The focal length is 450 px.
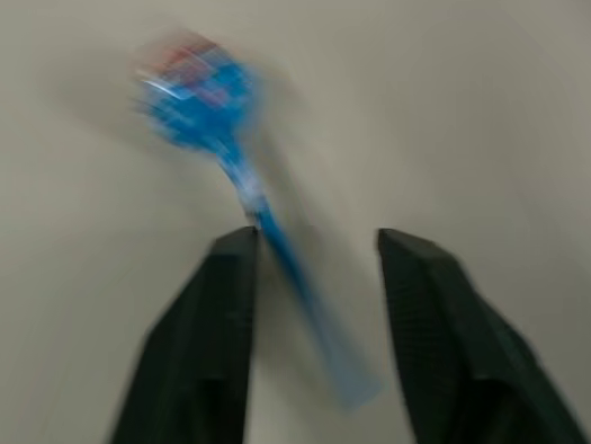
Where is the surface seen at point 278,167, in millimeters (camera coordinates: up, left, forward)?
(15, 5, 122)

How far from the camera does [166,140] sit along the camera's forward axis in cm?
11.6

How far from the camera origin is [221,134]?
4.25 inches

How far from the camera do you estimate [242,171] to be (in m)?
0.110

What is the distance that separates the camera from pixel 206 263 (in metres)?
0.080

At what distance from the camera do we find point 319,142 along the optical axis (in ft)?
0.417

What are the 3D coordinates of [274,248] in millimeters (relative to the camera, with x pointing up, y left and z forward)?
(-6, 5, 108)

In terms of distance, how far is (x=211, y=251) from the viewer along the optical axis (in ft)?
0.266

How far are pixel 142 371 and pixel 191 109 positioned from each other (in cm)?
6.3

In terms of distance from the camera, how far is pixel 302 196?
4.76 inches

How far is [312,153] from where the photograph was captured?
0.412ft

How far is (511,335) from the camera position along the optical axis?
7.0 cm

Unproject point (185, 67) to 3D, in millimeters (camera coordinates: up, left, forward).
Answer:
(38, 27, 108)
